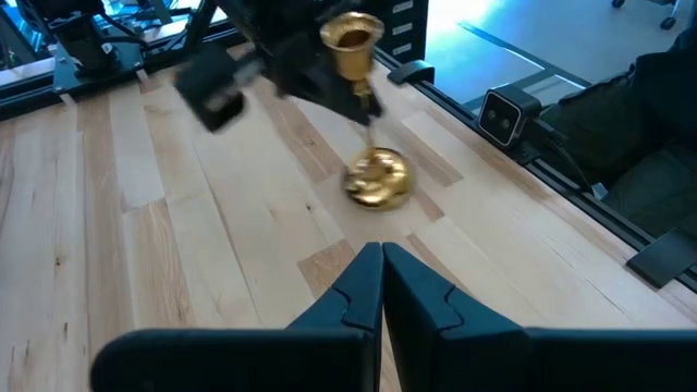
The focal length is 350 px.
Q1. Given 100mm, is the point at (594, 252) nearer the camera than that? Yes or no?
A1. No

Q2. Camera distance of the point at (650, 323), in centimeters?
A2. Roughly 23.9cm

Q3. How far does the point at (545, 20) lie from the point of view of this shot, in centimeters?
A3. Roughly 246.3cm

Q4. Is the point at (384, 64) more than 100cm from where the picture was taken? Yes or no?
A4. No

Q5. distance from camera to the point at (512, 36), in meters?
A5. Roughly 2.341m

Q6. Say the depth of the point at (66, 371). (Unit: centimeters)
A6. Roughly 26.0cm

